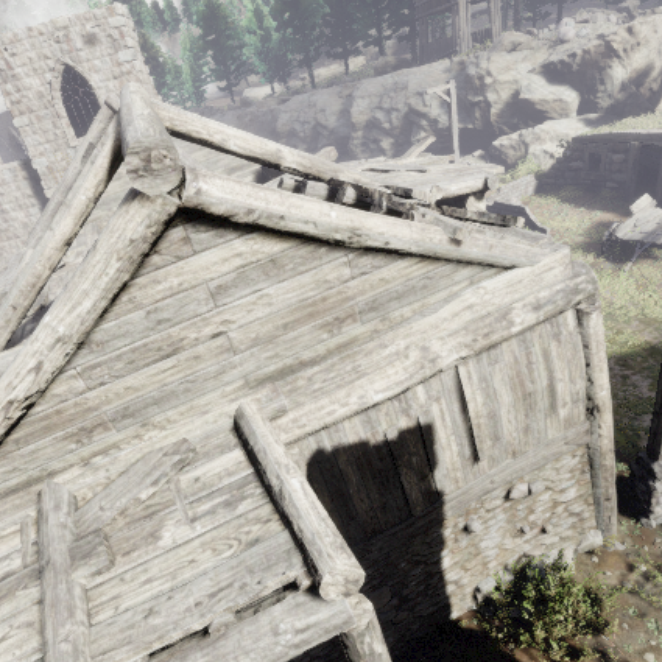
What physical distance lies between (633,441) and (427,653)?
20.9 feet

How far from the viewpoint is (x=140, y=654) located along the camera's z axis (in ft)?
12.0

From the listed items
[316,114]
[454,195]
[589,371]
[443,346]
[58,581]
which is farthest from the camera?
[316,114]

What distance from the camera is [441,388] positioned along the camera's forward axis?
259 inches

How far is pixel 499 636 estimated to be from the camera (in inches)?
308

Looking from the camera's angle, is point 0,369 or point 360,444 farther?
point 0,369

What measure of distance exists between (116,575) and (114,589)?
0.45ft

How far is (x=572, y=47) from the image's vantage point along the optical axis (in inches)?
1058

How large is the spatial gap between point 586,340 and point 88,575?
269 inches

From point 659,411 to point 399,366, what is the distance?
17.6 ft

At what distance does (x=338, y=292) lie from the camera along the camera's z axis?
559cm

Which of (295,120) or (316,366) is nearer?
(316,366)

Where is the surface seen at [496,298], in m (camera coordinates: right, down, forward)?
(2.04, -0.37, 6.48)

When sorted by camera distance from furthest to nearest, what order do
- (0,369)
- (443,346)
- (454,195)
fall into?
(454,195), (0,369), (443,346)

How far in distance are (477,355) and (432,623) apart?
193 inches

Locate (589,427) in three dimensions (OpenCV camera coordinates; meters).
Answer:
(3.99, 1.54, 7.93)

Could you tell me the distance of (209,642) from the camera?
3847 millimetres

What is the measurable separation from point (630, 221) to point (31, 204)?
26.0 metres

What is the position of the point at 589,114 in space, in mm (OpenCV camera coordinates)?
(12709, -10532, 27155)

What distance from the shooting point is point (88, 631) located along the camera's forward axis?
12.5ft

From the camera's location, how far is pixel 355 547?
687 centimetres

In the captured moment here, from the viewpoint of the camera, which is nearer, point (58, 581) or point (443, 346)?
point (58, 581)

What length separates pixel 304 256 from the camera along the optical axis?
523 centimetres
